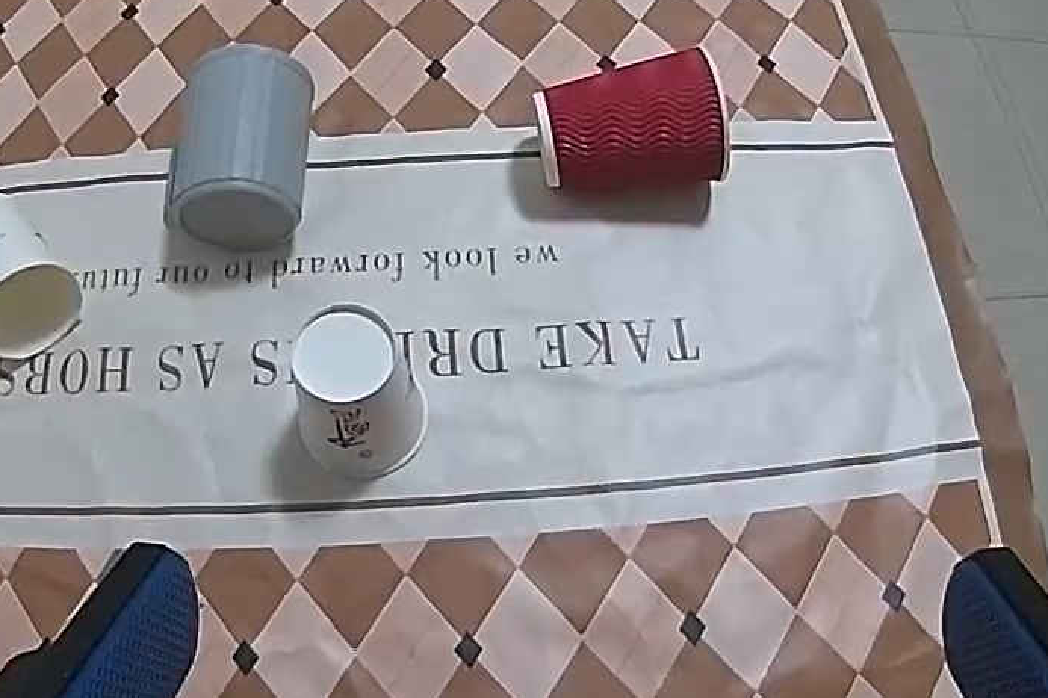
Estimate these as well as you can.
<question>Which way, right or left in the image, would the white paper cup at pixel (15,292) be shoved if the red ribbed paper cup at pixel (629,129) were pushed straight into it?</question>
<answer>left</answer>
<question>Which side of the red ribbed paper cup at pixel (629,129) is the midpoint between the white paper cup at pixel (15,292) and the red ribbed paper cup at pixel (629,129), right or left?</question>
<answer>left</answer>
